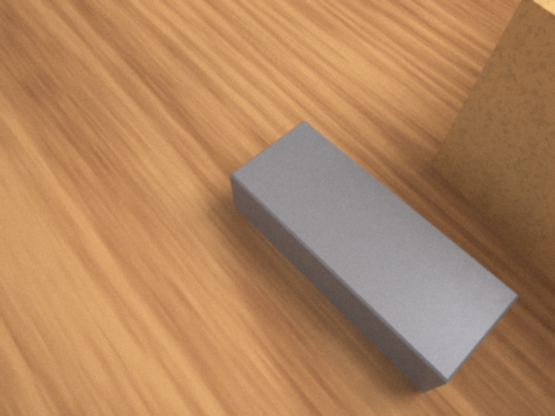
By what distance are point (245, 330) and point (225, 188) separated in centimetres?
8.9

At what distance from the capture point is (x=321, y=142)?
245mm

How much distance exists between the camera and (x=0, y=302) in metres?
0.24

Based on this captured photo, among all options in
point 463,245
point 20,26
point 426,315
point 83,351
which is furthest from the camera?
point 20,26

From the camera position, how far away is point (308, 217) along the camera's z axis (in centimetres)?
22.2

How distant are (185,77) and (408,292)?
0.711ft

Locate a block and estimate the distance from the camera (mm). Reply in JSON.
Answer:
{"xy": [371, 255], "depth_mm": 213}

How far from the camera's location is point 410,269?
209mm

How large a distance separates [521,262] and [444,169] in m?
0.07

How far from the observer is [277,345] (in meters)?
0.23

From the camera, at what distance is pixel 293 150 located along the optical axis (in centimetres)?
24.2

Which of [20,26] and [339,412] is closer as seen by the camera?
[339,412]

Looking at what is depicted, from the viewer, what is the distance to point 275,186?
23.1 cm

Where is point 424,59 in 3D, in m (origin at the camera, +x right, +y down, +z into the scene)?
(0.110, -0.112, 0.330)

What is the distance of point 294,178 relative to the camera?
0.765 feet

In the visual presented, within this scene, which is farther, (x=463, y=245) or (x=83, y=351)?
(x=463, y=245)

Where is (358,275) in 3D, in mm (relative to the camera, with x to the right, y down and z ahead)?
(38, 32, 208)

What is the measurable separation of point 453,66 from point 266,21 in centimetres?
14.8
